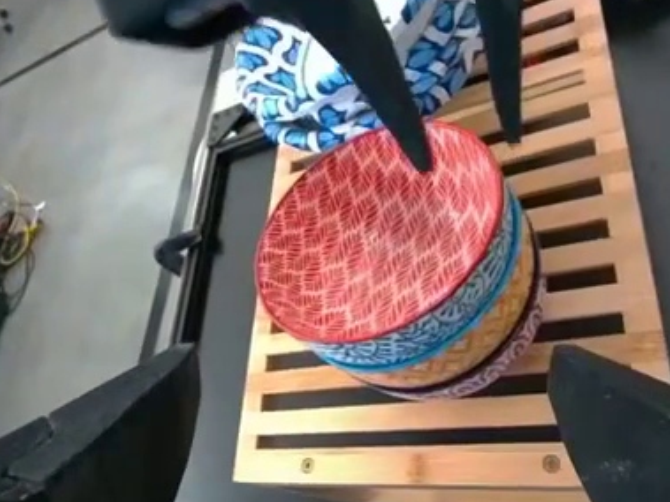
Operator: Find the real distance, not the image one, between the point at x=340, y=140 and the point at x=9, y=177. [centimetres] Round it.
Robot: 342 cm
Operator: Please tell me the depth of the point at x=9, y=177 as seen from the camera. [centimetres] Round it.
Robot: 322 cm
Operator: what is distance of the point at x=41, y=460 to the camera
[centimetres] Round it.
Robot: 6 cm
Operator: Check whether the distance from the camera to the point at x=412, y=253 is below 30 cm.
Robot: yes
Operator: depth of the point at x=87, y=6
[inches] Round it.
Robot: 146 in
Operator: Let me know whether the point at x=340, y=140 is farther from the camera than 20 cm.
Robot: yes
